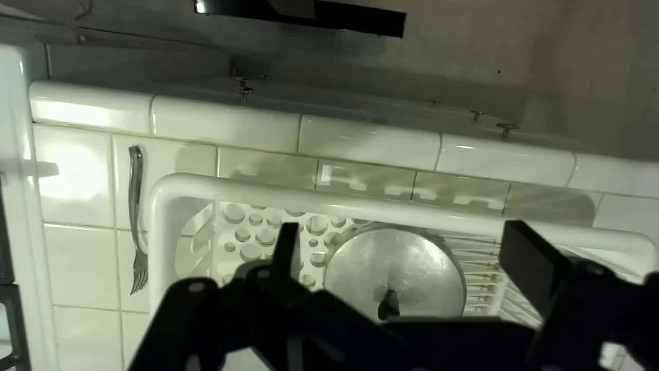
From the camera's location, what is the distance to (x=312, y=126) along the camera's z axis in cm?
40.7

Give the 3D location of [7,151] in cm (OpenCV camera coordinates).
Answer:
(-35.2, -4.0, 41.1)

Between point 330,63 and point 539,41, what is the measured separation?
1.882 ft

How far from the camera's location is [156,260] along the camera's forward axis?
32.6 centimetres

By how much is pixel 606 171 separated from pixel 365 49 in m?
0.73

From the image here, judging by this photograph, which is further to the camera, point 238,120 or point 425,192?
point 425,192

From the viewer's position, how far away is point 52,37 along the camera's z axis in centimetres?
44.4

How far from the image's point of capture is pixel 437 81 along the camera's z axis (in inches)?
41.59

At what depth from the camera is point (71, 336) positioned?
1.586 feet

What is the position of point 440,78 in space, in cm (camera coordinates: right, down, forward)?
(30.3, -30.6, 105.5)

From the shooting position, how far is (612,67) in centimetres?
105.4

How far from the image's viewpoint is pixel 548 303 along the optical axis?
0.13m

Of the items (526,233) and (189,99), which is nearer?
(526,233)

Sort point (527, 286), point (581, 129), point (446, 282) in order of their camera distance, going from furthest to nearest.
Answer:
point (581, 129)
point (446, 282)
point (527, 286)

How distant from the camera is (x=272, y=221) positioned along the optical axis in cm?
43.4

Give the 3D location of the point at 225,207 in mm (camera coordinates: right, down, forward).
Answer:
(-120, 22, 427)

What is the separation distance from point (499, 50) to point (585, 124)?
344 mm

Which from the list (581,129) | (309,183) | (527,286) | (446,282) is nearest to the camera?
(527,286)

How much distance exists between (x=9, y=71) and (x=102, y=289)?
10.23 inches

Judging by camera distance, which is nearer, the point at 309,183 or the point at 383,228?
the point at 383,228

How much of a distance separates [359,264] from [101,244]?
0.30m

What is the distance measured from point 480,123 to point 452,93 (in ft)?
1.94

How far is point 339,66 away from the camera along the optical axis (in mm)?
1039
